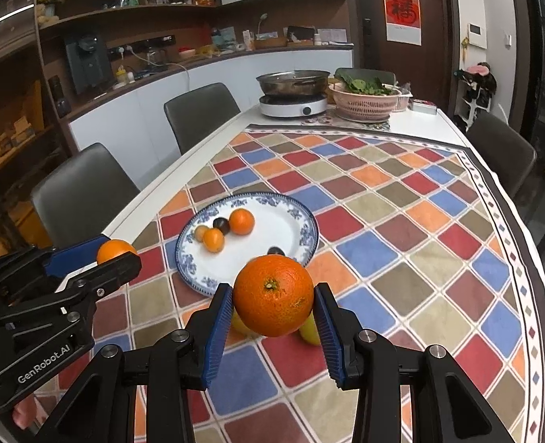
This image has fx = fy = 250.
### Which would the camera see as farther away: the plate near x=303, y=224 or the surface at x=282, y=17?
The surface at x=282, y=17, by depth.

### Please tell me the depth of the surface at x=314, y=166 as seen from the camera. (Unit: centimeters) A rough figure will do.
Approximately 52 cm.

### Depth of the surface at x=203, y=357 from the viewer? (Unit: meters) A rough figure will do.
Estimated at 0.07 m.

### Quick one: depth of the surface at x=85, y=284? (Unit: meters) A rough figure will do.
I'd estimate 0.10 m.

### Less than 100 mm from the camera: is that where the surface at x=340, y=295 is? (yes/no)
no

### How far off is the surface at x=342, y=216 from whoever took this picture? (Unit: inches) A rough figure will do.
I'd estimate 15 in.

